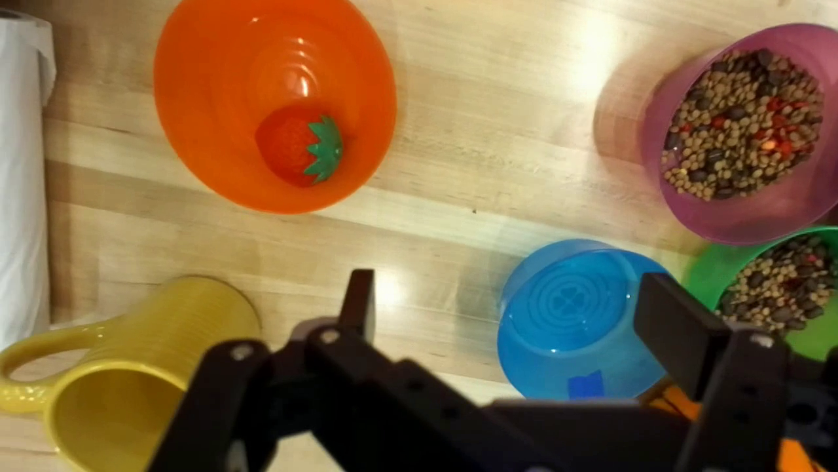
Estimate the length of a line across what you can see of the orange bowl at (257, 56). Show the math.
True size ≈ 12.1 cm
Edges: (156, 106), (395, 106)
Size in pixels = 395 − 156 = 239 px
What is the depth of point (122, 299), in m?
0.33
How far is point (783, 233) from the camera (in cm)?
27.9
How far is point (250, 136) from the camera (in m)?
0.28
